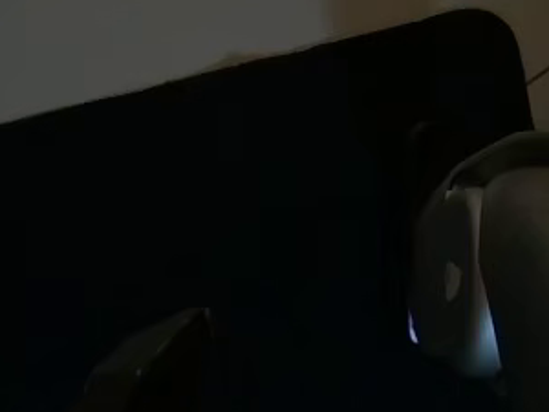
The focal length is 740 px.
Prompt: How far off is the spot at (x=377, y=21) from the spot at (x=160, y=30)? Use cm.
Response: About 17.1cm, straight-line.

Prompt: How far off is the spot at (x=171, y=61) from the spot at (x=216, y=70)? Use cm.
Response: About 3.7cm, straight-line.

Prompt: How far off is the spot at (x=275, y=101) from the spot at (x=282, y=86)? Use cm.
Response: About 1.3cm, straight-line.

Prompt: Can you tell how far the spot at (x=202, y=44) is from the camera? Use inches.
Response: Close to 23.3in.

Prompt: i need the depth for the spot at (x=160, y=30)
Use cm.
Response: I'd say 59.4cm.

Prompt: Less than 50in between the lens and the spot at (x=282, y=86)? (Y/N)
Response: Y

